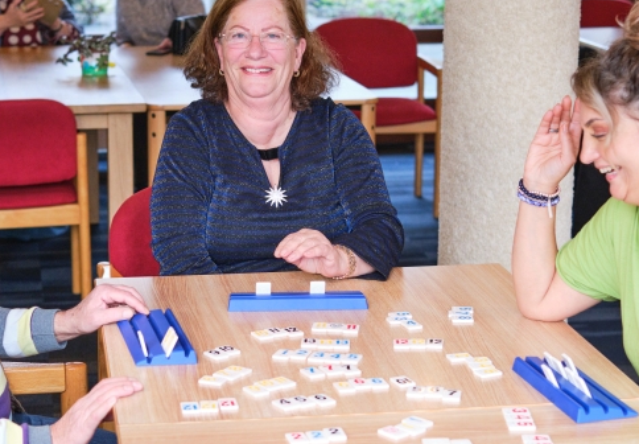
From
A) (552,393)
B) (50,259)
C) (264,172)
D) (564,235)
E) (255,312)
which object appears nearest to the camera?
(552,393)

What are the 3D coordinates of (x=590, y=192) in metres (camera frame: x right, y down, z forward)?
(1.37, -0.15, 5.67)

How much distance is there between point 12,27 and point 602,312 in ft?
12.4

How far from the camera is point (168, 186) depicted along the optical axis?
2.89 m

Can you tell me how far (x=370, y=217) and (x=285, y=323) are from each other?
2.18 ft

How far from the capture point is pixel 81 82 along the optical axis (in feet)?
17.9

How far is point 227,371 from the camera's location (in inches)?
80.7

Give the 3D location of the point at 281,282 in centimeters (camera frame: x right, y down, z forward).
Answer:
(-9, 14, 266)

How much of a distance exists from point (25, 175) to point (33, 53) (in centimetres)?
196

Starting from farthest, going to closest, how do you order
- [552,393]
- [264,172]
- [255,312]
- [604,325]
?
[604,325], [264,172], [255,312], [552,393]

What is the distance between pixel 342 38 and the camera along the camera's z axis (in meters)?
6.69

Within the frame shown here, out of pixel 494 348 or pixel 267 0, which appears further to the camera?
pixel 267 0

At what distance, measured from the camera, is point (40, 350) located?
8.13 ft

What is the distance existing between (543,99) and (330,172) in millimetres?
1026

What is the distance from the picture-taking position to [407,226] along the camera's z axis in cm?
635

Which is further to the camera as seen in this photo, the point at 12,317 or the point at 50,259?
the point at 50,259

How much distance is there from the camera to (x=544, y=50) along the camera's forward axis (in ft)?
12.1

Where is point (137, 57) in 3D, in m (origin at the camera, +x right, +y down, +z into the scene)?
(-1.05, -0.95, 6.43)

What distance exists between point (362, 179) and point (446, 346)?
872mm

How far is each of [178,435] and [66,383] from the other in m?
0.71

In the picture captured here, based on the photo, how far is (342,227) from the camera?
3.01m

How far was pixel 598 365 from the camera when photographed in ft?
7.08

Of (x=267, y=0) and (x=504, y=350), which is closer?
(x=504, y=350)
